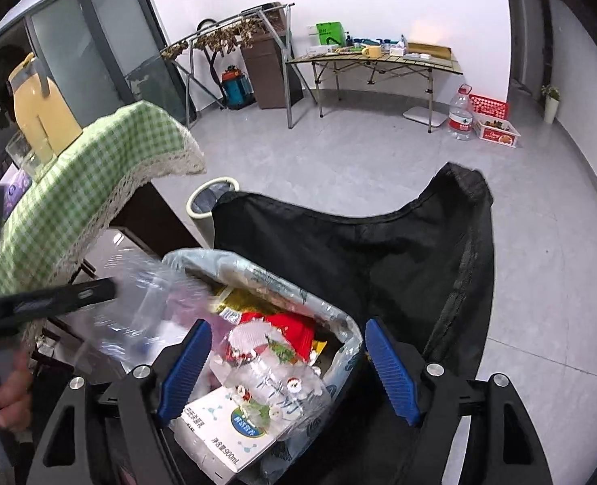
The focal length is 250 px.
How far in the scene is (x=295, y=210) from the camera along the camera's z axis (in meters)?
0.417

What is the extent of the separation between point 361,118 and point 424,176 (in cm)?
76.3

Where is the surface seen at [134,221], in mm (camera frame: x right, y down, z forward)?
(-266, -37, 341)

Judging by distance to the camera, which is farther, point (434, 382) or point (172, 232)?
point (172, 232)

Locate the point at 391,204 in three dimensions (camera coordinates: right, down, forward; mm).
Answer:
(418, -171, 1058)

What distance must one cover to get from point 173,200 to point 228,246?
1218mm

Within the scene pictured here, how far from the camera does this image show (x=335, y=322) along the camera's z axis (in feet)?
0.721

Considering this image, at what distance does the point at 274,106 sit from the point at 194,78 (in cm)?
101.5

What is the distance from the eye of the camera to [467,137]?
1.286 m

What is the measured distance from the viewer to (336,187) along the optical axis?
118.9 cm

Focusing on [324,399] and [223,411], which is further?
[324,399]

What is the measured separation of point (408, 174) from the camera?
1.162 meters

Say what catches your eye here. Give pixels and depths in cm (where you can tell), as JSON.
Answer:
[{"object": "clamshell box", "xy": [145, 306]}, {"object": "white carton", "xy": [219, 439], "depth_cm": 13.4}, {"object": "crushed clear bottle", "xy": [274, 379]}, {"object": "carrier", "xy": [412, 262], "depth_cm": 27.5}]

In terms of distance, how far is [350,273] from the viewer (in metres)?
0.366

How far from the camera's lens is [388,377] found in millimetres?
80

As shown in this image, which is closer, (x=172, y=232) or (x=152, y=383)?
(x=152, y=383)

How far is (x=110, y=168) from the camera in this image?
0.246 m

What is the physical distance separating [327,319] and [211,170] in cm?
157.2
